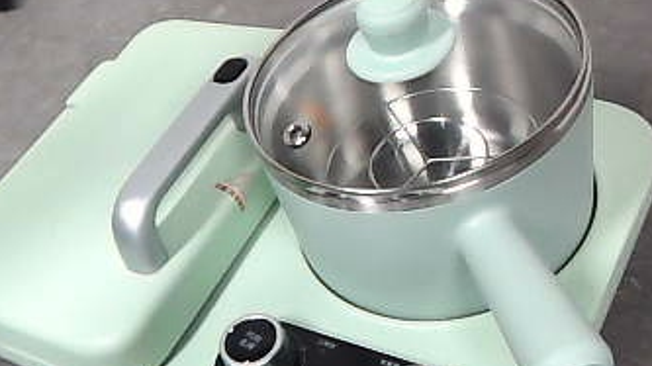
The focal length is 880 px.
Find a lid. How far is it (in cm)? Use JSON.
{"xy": [419, 87], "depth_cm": 41.2}
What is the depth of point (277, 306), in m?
0.457
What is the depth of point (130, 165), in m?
0.519
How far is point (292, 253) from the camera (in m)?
0.477
